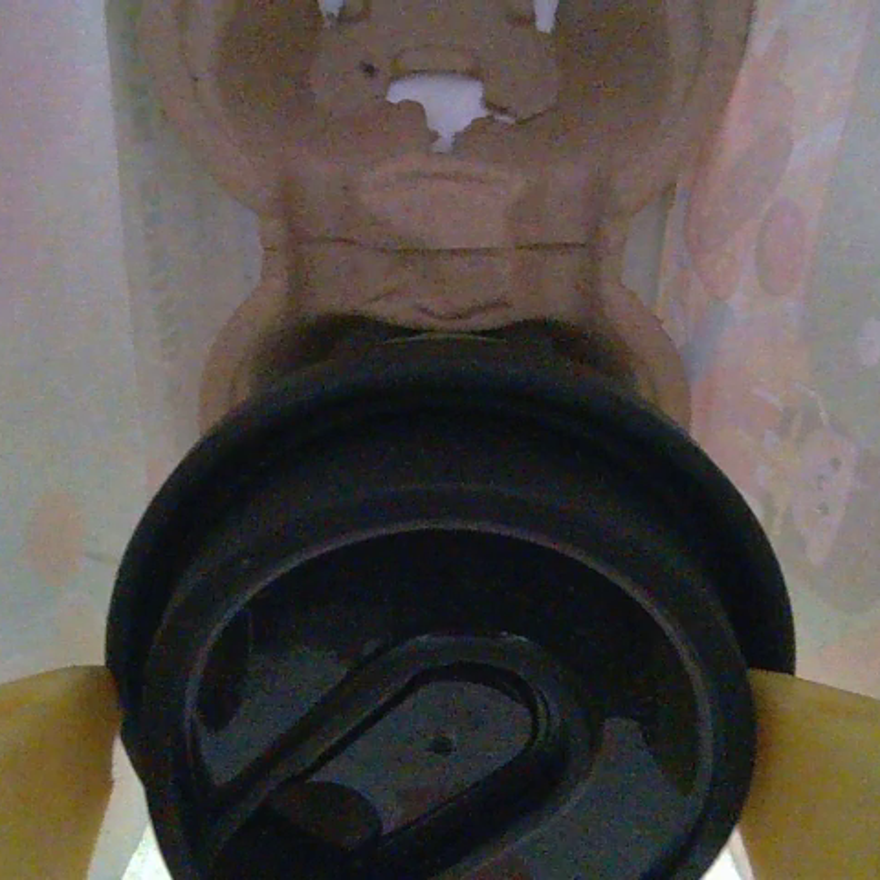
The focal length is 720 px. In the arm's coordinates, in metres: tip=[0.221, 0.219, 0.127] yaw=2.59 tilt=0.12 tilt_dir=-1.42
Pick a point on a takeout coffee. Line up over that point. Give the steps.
Takeout coffee: at (450, 644)
Where the gripper would land: (422, 703)
Gap right in the picture ≈ 0.003 m
Gap up in the picture ≈ 0.014 m
Picture right, in the arm's axes = (cos(yaw), sin(yaw)) = (cos(2.59), sin(2.59)) = (-0.852, 0.524)
Picture up, in the arm's axes = (-sin(yaw), cos(yaw)) = (-0.524, -0.852)
Move = gap right * picture right + gap up * picture up = 0.003 * (-0.852, 0.524) + 0.014 * (-0.524, -0.852) = (-0.010, -0.010) m
Goal = tip + move = (0.221, 0.219) + (-0.010, -0.010) = (0.211, 0.209) m
Length of the move = sqrt((-0.010)^2 + (-0.010)^2) = 0.014 m
Lined up before moving (within 0.02 m)? 0.014 < 0.02, so yes
